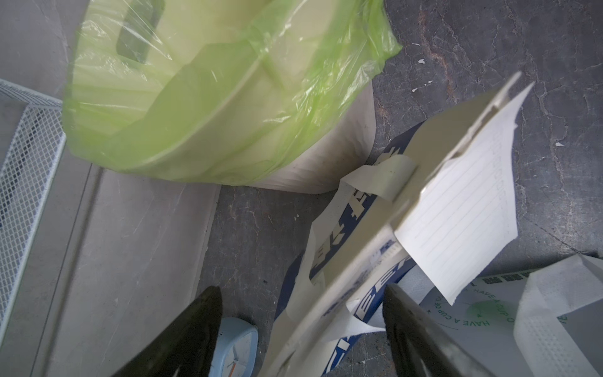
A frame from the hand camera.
(1) wrist view, how much up or down to line the jaws with the paper at (459, 225)? Answer in cm. Answer in a sentence.
Solution: In the wrist view, the vertical jog that puts the tool tip in line with the paper at (459, 225) is 1.7cm up.
(2) Lateral offset direction of the paper at (459, 225) relative to the TCP: left or right? Answer in a sentence.
Solution: Relative to the gripper, the paper at (459, 225) is on the right.
(3) Estimate how much forward motion is left before the fingertips come level with the paper at (459, 225). Answer in cm. Answer in a sentence.
Solution: The forward distance from the fingertips along the tool axis to the paper at (459, 225) is 2.7cm.
